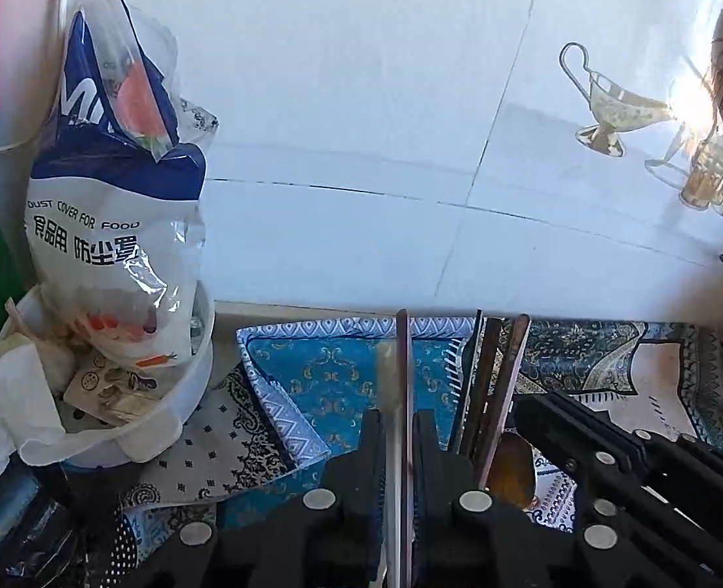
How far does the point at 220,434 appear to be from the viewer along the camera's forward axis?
12.05 inches

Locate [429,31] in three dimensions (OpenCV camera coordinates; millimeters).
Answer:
(40, -176, 225)

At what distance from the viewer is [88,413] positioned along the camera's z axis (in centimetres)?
23.3

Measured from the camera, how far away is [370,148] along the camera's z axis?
0.28 m

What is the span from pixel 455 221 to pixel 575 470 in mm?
246

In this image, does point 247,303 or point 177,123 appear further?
point 247,303

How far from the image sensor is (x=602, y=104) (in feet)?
0.82

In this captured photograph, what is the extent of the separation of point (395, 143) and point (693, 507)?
0.28 meters

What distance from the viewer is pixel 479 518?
2.64 inches

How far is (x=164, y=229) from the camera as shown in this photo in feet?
0.67

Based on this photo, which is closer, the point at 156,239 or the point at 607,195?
the point at 156,239

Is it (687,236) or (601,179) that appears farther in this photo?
(687,236)

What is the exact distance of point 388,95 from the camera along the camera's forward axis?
10.12 inches

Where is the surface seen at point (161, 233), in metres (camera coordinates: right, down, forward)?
(-0.112, -0.035, 0.204)

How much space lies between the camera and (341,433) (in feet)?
1.10

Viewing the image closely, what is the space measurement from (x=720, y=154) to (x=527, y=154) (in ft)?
0.73

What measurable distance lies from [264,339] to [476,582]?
0.32m

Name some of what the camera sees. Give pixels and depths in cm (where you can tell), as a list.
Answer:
- brown spoon (513, 466)
- white tiled wall (370, 96): 25.7 cm
- thin grey-brown chopstick (401, 358)
- plastic bag (115, 227): 18.3 cm
